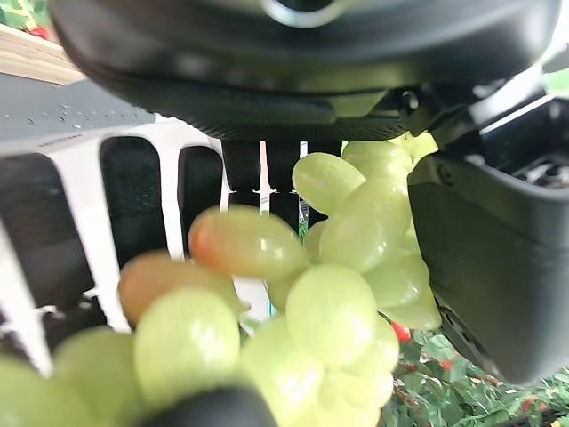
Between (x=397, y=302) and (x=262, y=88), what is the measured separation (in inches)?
2.66

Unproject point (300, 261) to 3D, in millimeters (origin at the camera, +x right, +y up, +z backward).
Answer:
(1, -11, -78)

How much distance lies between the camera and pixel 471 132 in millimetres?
52

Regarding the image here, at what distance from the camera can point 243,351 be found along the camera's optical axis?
0.07 m

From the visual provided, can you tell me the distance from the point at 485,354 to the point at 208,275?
74 millimetres

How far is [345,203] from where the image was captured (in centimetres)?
8.6

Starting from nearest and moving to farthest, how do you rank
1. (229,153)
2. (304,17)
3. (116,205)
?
(304,17) < (116,205) < (229,153)

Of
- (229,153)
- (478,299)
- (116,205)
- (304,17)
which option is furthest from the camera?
(229,153)

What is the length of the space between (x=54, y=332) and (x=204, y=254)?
47 mm

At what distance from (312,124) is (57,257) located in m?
0.08

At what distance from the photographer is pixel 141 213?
8.9 centimetres

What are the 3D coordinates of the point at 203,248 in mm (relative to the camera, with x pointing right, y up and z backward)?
(-27, -7, -75)

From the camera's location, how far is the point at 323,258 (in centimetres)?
8.2

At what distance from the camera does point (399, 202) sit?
0.08 metres

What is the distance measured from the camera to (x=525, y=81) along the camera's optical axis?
0.05 meters

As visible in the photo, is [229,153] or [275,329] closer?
[275,329]

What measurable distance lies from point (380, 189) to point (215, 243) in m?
0.05

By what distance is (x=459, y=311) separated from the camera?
7.1 cm

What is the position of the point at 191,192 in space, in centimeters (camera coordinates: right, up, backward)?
(-4.2, 1.2, -10.5)

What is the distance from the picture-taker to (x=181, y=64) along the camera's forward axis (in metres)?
0.05

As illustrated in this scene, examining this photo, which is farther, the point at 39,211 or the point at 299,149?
the point at 299,149

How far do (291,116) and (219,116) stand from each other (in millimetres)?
17

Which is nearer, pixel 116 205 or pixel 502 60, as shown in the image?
pixel 502 60
